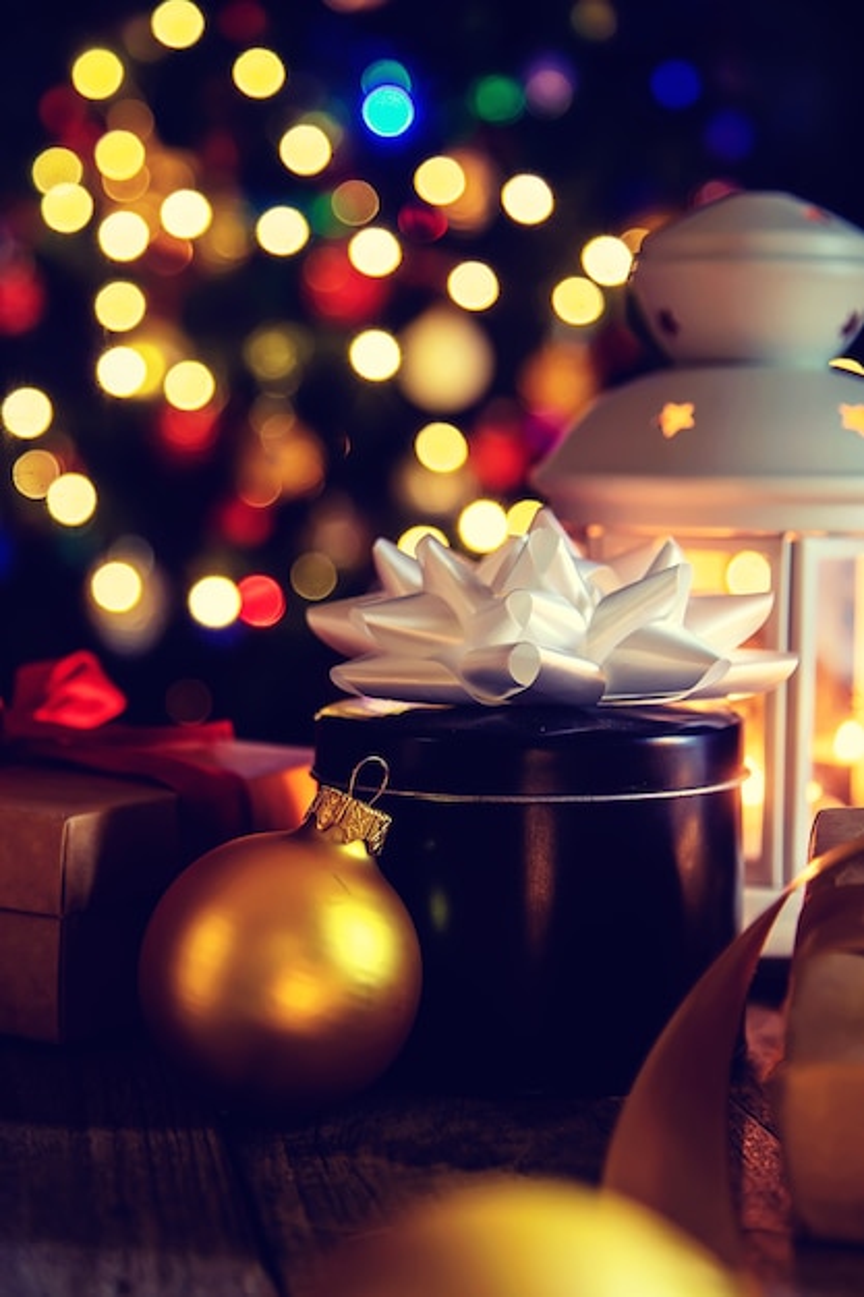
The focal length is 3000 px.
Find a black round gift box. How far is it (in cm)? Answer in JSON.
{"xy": [550, 875], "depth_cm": 62.9}
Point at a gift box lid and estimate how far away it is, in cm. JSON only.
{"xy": [525, 748], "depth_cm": 62.7}
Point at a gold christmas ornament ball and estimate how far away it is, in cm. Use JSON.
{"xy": [280, 970], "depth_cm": 59.9}
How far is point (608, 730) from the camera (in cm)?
63.2
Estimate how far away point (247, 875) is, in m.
0.611
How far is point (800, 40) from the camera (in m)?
0.840
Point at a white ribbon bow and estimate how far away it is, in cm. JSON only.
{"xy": [543, 626], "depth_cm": 64.0}
